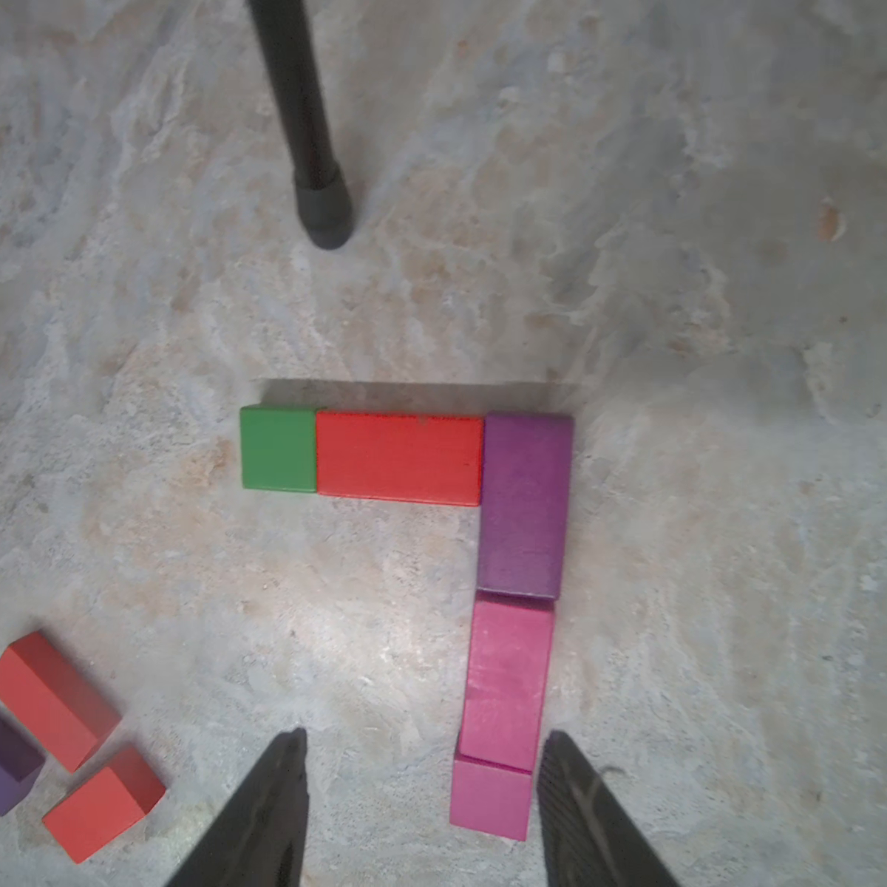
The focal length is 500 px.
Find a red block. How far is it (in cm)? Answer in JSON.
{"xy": [383, 457], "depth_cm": 18.0}
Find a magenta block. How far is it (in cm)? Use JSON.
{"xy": [491, 789], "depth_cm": 19.3}
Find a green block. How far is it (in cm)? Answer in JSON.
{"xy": [279, 429], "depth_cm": 18.7}
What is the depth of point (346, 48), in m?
0.175
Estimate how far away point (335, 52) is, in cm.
17.6
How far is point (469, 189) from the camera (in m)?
0.173
